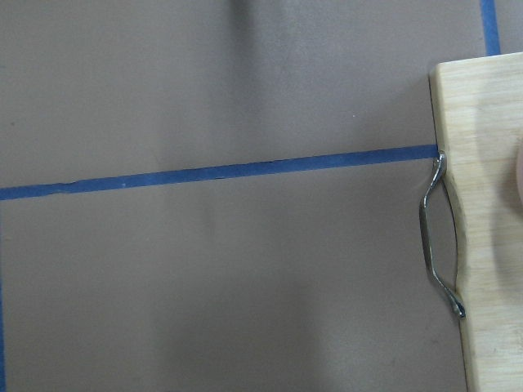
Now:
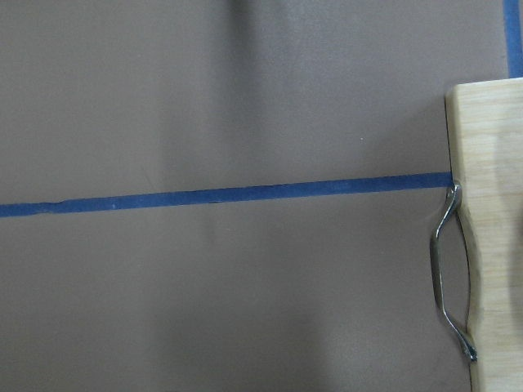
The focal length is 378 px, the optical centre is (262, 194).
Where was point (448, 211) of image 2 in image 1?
[434, 179]
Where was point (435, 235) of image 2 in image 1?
[424, 202]
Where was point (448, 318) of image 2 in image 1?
[437, 279]
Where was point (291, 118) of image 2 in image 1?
[288, 98]
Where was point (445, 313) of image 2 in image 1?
[435, 274]
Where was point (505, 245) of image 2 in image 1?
[487, 207]
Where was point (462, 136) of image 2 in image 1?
[445, 109]
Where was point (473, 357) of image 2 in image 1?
[462, 313]
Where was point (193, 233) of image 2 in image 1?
[199, 208]
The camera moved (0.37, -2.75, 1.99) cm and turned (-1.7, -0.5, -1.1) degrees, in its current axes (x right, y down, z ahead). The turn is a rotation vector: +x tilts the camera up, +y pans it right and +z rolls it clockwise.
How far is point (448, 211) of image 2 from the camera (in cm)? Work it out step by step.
In image 1: (434, 179)
Lens distortion: small
Without the rotation = (434, 179) rotated by (1.7, 0.5, 1.1) degrees = (439, 171)
Disparity in y = 171 - 211 = -40 px
Pixels from centre = 171 - 194 = -23 px
Depth = (focal length * move down - pixels from centre * move ahead) / disparity = (378 * (-2.75) - (-23) * 1.99) / (-40) = (-1039.5 - (-45.77)) / (-40) = -993.73 / (-40) = 24.8 cm
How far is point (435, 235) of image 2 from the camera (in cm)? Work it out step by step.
In image 1: (424, 202)
Lens distortion: small
Without the rotation = (424, 202) rotated by (1.7, 0.5, 1.1) degrees = (428, 194)
Disparity in y = 194 - 235 = -41 px
Pixels from centre = 194 - 194 = 0 px
Depth = (focal length * move down - pixels from centre * move ahead) / disparity = (378 * (-2.75) - 0 * 1.99) / (-41) = (-1039.5 - 0) / (-41) = -1039.5 / (-41) = 25.4 cm
